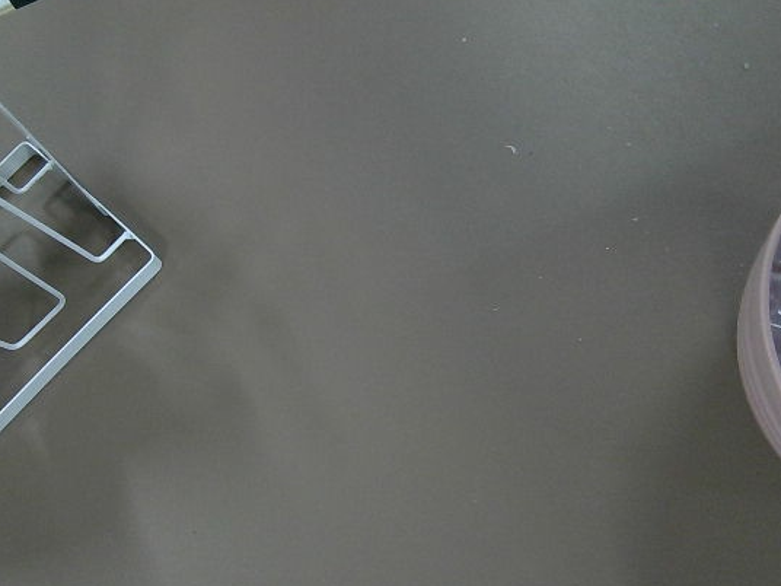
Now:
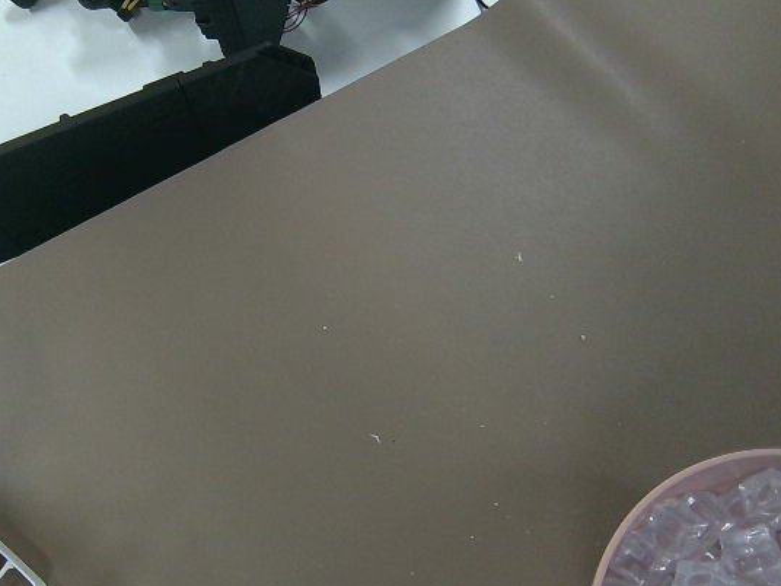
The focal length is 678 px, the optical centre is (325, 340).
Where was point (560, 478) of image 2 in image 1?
[708, 200]
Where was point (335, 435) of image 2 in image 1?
[469, 143]
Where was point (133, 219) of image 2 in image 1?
out of view
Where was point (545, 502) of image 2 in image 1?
[689, 221]
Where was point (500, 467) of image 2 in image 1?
[644, 184]
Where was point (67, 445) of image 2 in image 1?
[187, 135]
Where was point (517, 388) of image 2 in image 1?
[670, 110]
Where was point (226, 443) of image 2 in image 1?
[352, 144]
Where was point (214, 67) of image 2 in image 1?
out of view
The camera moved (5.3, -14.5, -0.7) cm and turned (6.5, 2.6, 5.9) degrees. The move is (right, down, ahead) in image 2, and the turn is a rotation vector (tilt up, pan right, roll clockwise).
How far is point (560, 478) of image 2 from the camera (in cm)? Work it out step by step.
Same point in image 1: (708, 200)
Lens distortion: small
Corrected for the turn = (708, 200) rotated by (-6.5, -2.6, -5.9) degrees = (650, 246)
Parallax in y = 246 - 478 = -232 px
Pixels from centre = 246 - 340 = -94 px
Depth = (focal length * move down - pixels from centre * move ahead) / parallax = (678 * (-14.5) - (-94) * (-0.7)) / (-232) = (-9831 - 65.8) / (-232) = -9896.8 / (-232) = 42.7 cm
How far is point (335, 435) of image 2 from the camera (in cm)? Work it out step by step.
Same point in image 1: (469, 143)
Lens distortion: small
Corrected for the turn = (469, 143) rotated by (-6.5, -2.6, -5.9) degrees = (417, 214)
Parallax in y = 214 - 435 = -221 px
Pixels from centre = 214 - 340 = -126 px
Depth = (focal length * move down - pixels from centre * move ahead) / parallax = (678 * (-14.5) - (-126) * (-0.7)) / (-221) = (-9831 - 88.2) / (-221) = -9919.2 / (-221) = 44.9 cm
